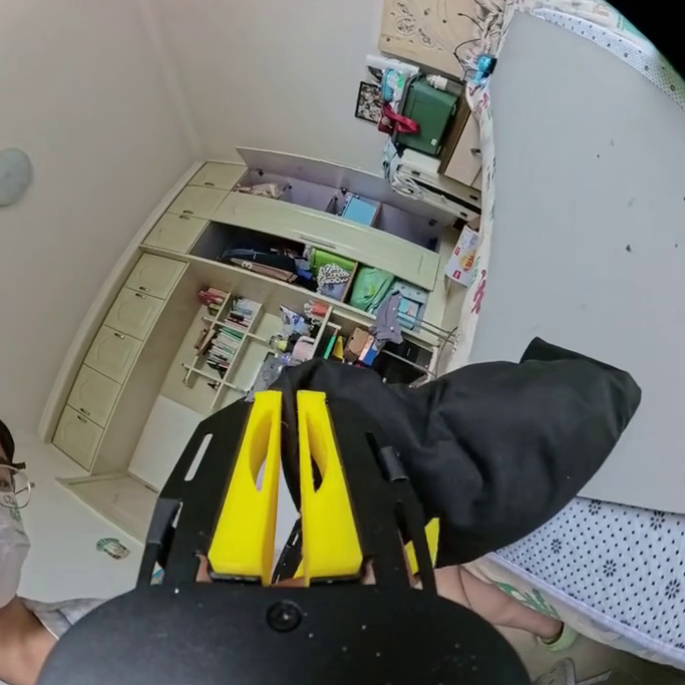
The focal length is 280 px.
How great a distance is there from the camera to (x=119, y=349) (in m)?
2.386

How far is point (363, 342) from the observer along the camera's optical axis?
287.2 cm

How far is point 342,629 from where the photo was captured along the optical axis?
0.034m

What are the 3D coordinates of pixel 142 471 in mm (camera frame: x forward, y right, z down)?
(2535, -2372, 1483)

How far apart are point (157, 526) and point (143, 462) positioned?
367.4 centimetres

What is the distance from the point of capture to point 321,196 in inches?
137.27

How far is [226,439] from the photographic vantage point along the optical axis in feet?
0.266

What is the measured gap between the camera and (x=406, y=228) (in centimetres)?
346.2

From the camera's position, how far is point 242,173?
10.865 feet

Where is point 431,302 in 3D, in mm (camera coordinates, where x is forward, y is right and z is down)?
(3050, 970, -450)

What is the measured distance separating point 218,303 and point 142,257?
1.118m

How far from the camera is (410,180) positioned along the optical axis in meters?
2.337

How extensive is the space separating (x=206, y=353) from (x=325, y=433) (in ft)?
11.188

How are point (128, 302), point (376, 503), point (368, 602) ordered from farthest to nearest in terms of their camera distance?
point (128, 302)
point (376, 503)
point (368, 602)

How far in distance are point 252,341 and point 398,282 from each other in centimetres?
180.1

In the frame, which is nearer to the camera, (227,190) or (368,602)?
(368,602)

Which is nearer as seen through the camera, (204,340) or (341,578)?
(341,578)

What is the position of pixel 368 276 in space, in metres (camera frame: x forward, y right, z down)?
(3.058, 0.290, -0.713)

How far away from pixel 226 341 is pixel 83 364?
1724 millimetres

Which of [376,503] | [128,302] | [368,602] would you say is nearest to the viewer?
[368,602]

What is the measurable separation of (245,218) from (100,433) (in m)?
2.888

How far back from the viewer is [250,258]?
291.7cm
